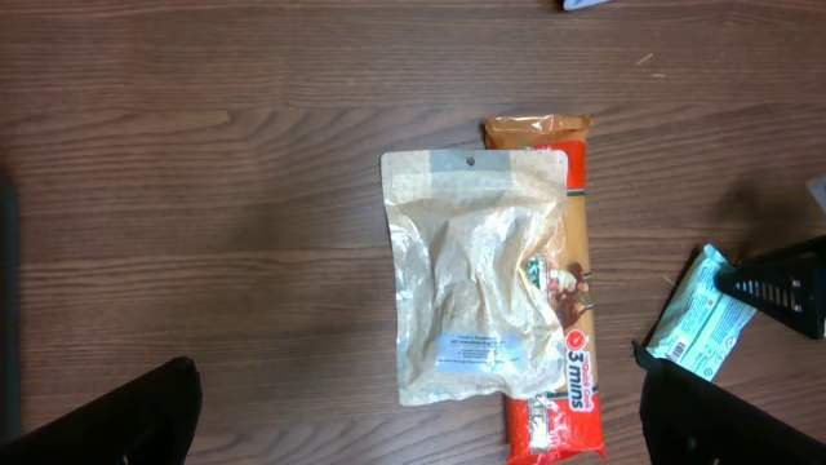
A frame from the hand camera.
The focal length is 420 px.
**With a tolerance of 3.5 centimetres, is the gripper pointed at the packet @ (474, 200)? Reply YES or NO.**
NO.

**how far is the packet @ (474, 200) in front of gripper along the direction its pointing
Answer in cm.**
27.8 centimetres.

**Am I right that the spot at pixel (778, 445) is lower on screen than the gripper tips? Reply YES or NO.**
YES.

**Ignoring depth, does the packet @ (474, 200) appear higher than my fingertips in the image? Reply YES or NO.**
YES.

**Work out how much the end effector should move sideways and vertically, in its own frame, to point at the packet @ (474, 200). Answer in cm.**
Right: 5.2 centimetres / down: 6.6 centimetres.

